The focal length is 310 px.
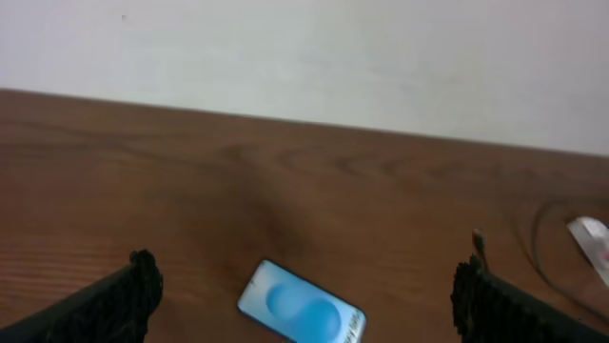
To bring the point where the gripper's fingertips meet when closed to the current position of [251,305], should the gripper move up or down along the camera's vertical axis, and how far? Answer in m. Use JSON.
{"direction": "down", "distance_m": 0.134}

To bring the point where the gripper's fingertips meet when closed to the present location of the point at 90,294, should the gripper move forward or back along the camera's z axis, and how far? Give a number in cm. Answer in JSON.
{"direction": "back", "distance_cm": 2.5}

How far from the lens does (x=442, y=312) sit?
17.36 inches

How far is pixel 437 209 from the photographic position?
563 mm

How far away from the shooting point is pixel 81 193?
0.440 metres

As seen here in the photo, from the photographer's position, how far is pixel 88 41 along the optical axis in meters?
0.481

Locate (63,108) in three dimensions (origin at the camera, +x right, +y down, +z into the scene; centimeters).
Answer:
(-42.2, -11.1, 53.0)

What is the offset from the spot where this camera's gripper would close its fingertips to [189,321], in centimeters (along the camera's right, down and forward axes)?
(-13.9, 14.5, 27.2)

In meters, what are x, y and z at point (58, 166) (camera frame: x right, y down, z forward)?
(-0.373, -0.009, 0.459)

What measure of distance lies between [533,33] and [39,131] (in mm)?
827

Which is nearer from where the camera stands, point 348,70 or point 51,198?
point 51,198

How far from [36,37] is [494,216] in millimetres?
833

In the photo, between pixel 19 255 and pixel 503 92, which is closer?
pixel 19 255

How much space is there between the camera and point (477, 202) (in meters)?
0.596

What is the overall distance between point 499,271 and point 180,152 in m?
0.566

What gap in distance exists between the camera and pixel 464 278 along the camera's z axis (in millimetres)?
97

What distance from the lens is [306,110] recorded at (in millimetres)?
608

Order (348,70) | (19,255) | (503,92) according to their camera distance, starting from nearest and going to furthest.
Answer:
(19,255) → (348,70) → (503,92)

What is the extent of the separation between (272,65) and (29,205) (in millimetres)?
408

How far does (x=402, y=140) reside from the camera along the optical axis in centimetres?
66.4

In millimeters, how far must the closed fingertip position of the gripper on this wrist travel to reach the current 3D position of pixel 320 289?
347

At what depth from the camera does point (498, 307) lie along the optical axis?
79 millimetres

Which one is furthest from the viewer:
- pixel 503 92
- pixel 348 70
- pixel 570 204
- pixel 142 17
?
pixel 570 204

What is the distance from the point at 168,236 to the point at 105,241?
0.257 feet

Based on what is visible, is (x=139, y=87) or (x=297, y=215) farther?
(x=139, y=87)

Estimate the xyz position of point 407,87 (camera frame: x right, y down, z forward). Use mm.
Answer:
(189, -159, 579)

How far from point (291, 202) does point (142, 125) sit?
29.8 centimetres
